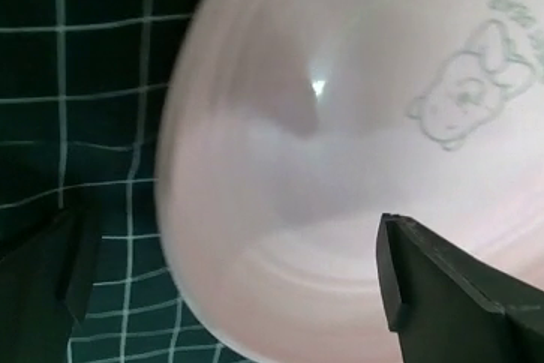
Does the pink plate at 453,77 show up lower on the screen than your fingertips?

no

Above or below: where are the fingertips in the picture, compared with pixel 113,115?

below

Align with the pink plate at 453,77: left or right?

right

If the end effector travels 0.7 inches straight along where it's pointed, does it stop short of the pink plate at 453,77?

yes

